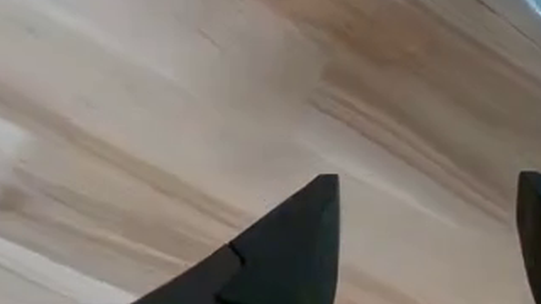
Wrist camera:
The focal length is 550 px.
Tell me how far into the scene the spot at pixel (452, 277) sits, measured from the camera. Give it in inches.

around 9.7 inches

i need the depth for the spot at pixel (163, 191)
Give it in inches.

around 9.5 inches

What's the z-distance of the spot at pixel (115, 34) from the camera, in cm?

around 22.5 centimeters

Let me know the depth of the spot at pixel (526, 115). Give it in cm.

around 22.7 centimeters

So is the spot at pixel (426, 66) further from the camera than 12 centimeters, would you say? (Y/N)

Y

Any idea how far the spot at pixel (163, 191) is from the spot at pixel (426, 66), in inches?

around 4.8 inches

